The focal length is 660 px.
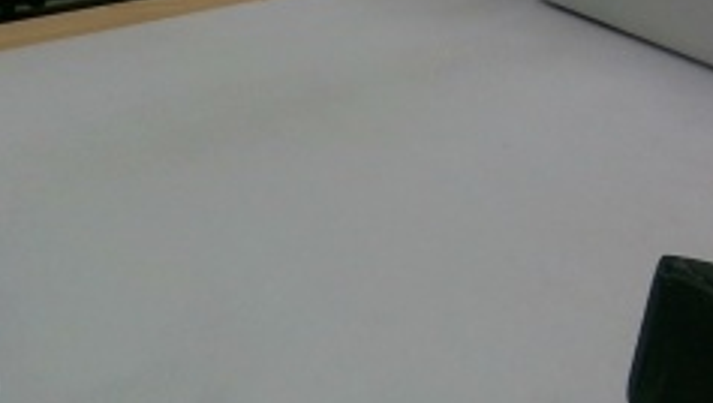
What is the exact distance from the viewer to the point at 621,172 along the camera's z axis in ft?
1.05

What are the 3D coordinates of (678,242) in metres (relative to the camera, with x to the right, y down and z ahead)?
(0.126, 0.017, 0.282)

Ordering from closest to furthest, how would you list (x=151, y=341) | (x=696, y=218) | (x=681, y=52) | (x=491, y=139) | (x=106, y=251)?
(x=151, y=341) → (x=106, y=251) → (x=696, y=218) → (x=491, y=139) → (x=681, y=52)

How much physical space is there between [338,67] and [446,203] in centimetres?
13.7

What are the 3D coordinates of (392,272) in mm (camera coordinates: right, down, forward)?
(13, 26, 247)

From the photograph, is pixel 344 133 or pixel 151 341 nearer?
pixel 151 341

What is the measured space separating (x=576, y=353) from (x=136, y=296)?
14.9 centimetres

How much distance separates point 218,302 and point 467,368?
8.5 cm

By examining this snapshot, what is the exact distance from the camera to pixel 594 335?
0.762ft

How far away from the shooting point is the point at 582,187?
1.007 feet

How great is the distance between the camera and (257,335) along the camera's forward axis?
0.21 meters

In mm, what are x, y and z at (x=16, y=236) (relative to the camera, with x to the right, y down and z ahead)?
(-132, 13, 236)

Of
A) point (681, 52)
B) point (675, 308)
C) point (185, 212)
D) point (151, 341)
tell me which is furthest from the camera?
point (681, 52)

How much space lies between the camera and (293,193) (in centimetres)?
28.1

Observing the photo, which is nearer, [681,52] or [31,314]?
[31,314]

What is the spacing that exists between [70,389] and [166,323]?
0.127 feet

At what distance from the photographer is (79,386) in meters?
0.18

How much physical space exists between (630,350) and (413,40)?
0.844 ft

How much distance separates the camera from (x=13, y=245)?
0.761 ft

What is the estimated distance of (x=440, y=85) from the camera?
37.9 centimetres

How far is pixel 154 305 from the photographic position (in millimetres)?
217

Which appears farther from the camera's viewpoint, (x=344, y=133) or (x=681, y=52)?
(x=681, y=52)

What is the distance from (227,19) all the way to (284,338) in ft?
0.94
